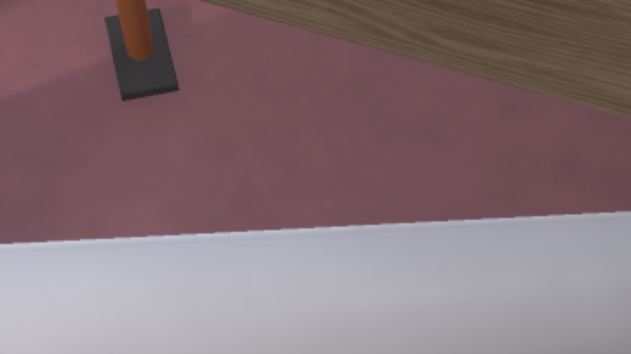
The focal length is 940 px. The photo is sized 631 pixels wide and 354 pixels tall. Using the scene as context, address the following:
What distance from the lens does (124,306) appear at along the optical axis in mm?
253

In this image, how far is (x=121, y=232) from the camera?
921mm

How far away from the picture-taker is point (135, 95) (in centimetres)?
99.0

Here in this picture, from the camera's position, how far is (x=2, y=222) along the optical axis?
0.922 metres

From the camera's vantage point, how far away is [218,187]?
3.119 feet
